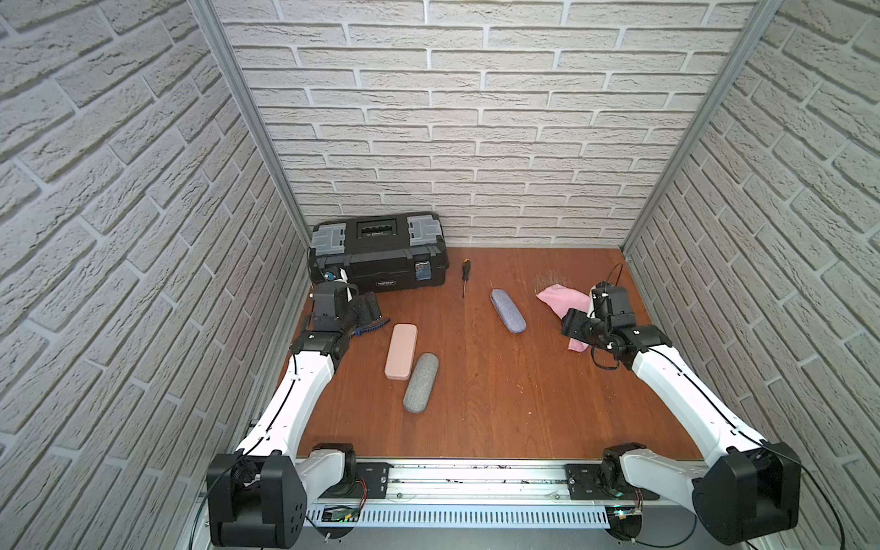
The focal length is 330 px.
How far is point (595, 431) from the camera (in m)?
0.83
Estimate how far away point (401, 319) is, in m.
1.03
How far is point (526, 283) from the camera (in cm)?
112.2
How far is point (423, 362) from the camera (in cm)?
90.6
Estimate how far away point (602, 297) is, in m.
0.65
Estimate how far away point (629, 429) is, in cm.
83.3
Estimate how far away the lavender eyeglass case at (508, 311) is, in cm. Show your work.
Actual size ≈ 16.3 cm
Opposite edges: (494, 289), (521, 333)
Size in pixels = sqrt((521 - 494)^2 + (333 - 289)^2) = 52 px
Distance = focal length * actual size / size in pixels = 330 * 16.3 / 52 = 103.4 cm
